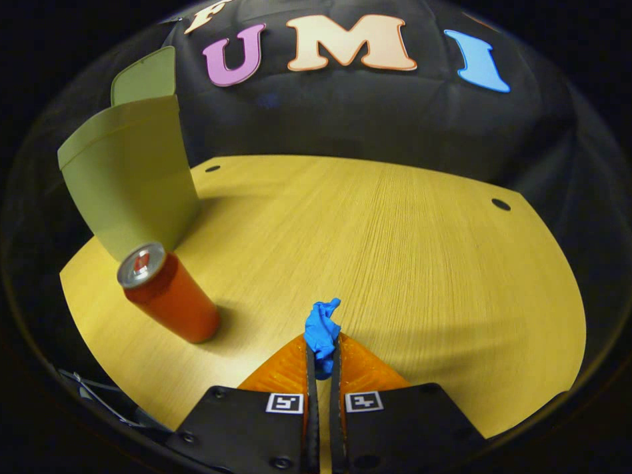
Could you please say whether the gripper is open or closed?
Closed, on something blue.
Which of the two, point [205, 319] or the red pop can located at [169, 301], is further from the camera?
point [205, 319]
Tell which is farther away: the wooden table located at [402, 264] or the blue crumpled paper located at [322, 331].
wooden table
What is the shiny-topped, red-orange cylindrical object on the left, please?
A drink can.
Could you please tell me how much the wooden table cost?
Can't tell from the photo.
